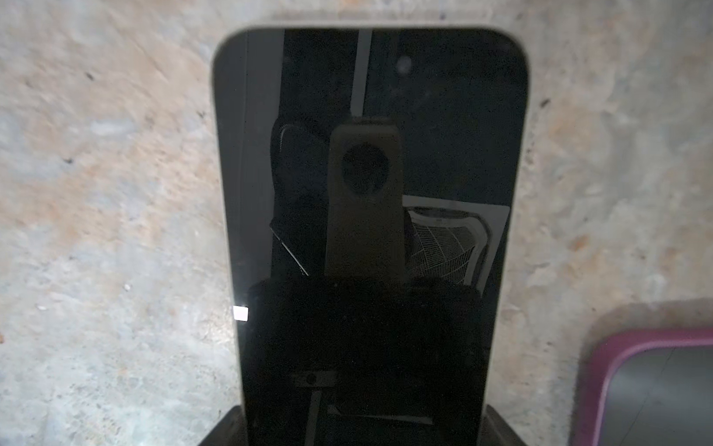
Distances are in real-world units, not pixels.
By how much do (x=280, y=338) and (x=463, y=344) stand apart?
0.054 metres

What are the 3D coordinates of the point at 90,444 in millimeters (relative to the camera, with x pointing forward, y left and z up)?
(92, 91, -70)

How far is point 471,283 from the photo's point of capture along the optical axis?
82 mm

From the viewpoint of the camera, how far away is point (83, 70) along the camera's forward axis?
77 millimetres

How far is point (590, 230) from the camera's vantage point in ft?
0.269

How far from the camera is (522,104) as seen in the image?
0.078 metres

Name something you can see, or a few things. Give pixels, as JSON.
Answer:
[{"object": "silver phone", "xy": [367, 177]}]

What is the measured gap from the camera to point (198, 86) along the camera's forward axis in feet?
0.255

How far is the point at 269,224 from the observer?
8.1 centimetres

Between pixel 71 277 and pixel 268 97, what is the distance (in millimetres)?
76

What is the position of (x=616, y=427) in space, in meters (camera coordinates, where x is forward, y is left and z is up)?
(0.078, -0.073, -0.054)

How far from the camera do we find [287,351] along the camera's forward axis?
0.085 meters

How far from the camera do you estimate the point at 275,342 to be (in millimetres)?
85

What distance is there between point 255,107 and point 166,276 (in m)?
0.052

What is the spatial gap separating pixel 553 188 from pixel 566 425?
7.1 cm
